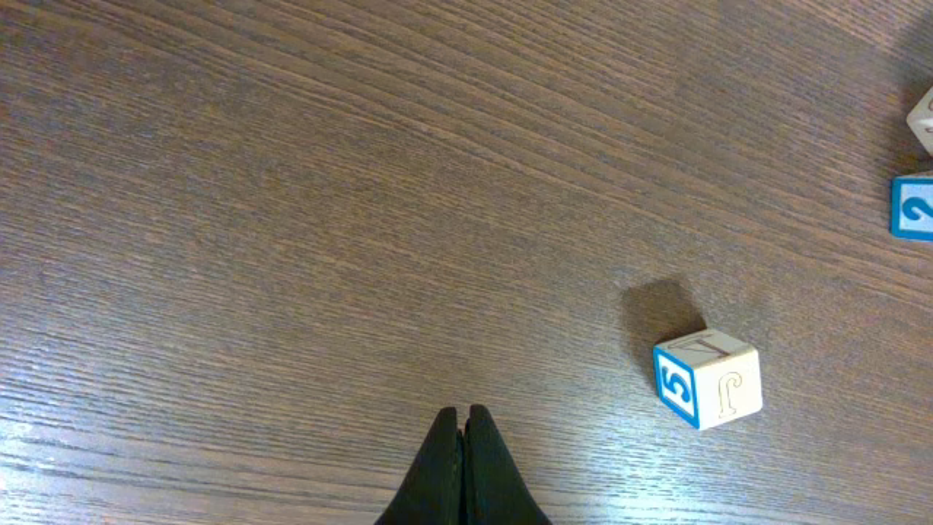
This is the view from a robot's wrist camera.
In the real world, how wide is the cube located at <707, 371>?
I'd estimate 4.3 centimeters.

